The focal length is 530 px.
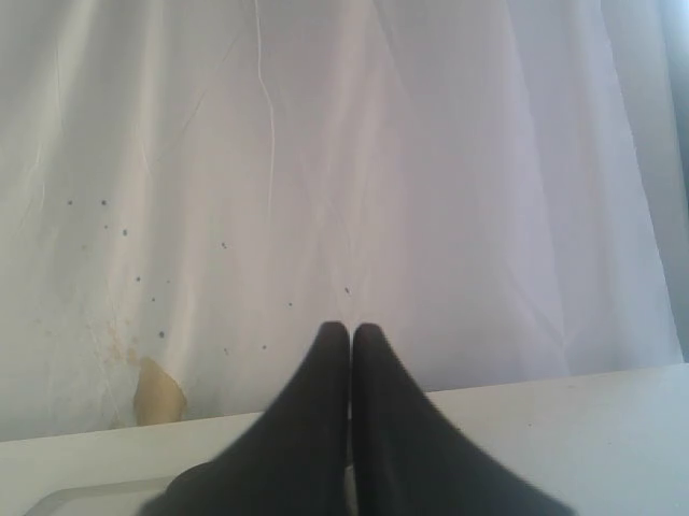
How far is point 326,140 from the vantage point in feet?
2.578

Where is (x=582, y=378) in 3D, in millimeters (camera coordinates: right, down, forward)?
(324, 194, 723)

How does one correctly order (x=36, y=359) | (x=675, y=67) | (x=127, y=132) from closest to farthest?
(x=675, y=67), (x=127, y=132), (x=36, y=359)

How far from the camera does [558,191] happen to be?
74.3 centimetres

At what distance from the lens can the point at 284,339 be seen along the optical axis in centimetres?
86.4

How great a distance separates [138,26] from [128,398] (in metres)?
0.627

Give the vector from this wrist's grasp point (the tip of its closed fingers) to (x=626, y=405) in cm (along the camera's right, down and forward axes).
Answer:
(33.3, 16.9, 51.4)

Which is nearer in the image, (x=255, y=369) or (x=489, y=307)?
(x=489, y=307)

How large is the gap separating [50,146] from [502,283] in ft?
2.497

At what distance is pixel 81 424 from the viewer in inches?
38.46

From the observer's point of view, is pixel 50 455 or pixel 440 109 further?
pixel 50 455

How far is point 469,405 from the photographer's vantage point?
72.2cm

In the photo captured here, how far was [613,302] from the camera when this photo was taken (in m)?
0.748

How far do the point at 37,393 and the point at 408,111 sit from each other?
0.836m

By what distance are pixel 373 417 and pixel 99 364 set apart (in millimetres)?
993

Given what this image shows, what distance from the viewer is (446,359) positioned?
0.807m

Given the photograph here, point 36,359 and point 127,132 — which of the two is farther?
point 36,359

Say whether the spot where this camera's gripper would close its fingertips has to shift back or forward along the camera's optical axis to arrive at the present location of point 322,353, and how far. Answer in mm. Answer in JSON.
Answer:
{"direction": "back", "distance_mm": 20}

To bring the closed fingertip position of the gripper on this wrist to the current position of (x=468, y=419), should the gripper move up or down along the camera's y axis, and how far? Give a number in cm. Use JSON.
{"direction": "down", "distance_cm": 20.5}

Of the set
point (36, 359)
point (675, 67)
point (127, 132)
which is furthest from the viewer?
point (36, 359)

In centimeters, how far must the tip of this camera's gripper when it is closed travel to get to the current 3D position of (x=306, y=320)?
73.9

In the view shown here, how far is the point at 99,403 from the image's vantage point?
37.85 inches

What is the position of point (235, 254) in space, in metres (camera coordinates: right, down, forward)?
(-0.174, 0.031, 0.856)

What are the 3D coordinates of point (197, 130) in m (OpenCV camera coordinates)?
(-0.226, -0.163, 0.826)

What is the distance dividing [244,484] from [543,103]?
2.484 ft

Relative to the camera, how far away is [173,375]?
92.1 centimetres

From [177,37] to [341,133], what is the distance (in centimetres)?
29.0
